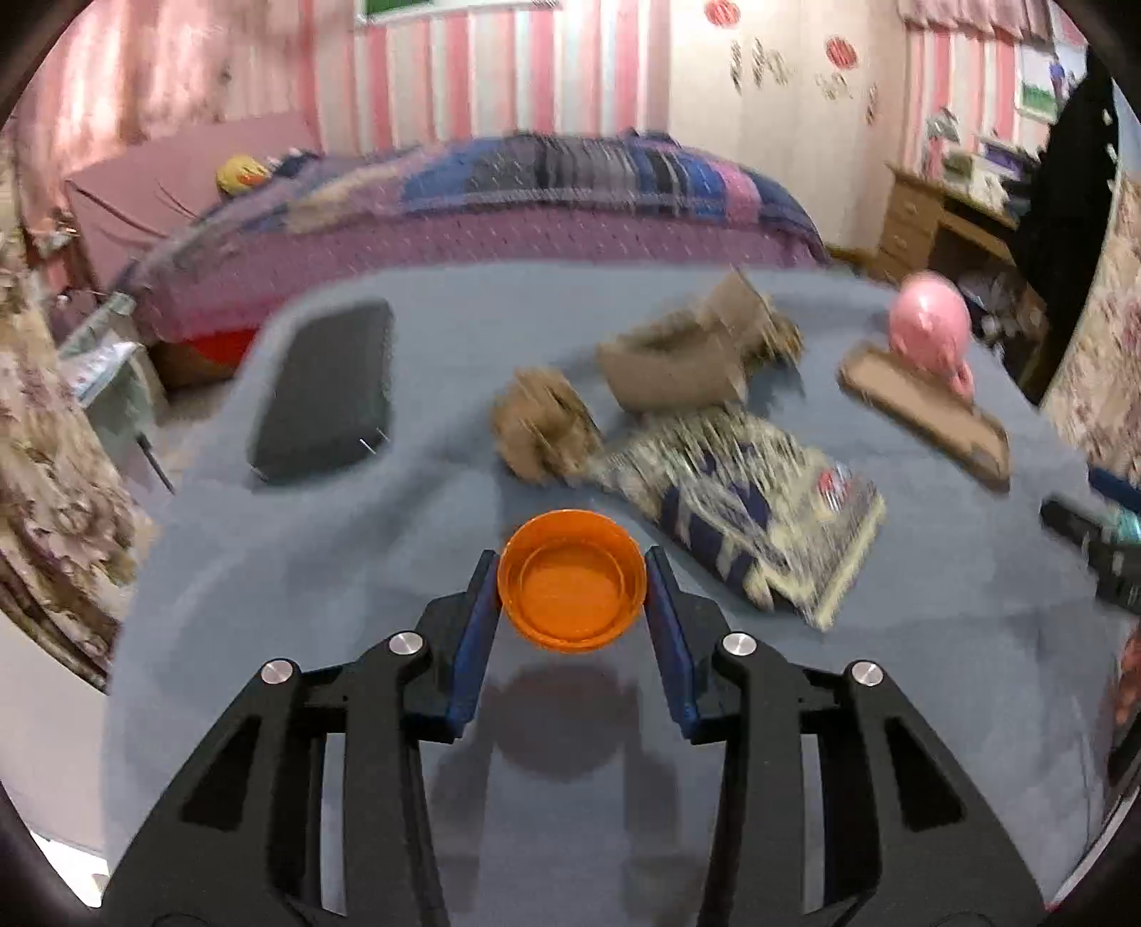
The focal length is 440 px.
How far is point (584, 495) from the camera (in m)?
0.187
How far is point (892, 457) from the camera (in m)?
0.205
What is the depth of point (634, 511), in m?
0.181
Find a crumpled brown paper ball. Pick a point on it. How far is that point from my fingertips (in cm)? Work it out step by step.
Where the fingertips would meet: at (569, 568), depth: about 13.1 cm
Crumpled brown paper ball: at (544, 428), depth: about 17.3 cm
Ahead = object depth - fingertip depth = 17.3 - 13.1 = 4.2 cm
Right of the fingertips: about -1.0 cm
Down from the fingertips: about -4.5 cm
Distance = sqrt(ahead^2 + right^2 + down^2) = sqrt(4.2^2 + (-1.0)^2 + (-4.5)^2) = 6.2 cm
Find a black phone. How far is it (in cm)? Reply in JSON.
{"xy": [325, 389], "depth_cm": 21.8}
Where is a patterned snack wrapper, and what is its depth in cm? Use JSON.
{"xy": [756, 514], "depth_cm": 16.2}
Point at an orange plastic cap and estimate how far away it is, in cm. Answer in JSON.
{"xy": [572, 589], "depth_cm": 11.7}
